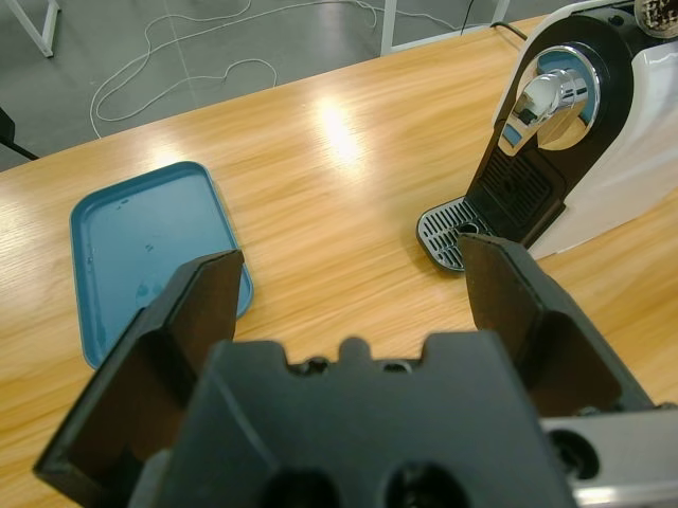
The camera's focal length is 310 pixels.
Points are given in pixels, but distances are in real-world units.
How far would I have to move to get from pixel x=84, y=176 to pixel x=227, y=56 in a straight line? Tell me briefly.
Around 1768 mm.
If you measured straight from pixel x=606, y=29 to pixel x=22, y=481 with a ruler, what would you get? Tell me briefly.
I get 545 mm.
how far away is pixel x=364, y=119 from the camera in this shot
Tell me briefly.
Somewhere near 452 mm.
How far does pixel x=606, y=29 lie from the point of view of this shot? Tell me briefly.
Looks like 170 mm.
